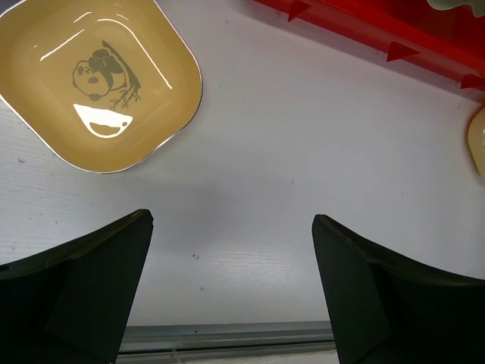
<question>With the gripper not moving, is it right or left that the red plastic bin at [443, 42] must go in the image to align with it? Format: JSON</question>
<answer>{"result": "left"}</answer>
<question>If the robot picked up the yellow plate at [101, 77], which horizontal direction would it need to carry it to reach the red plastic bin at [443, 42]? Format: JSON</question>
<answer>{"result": "right"}</answer>
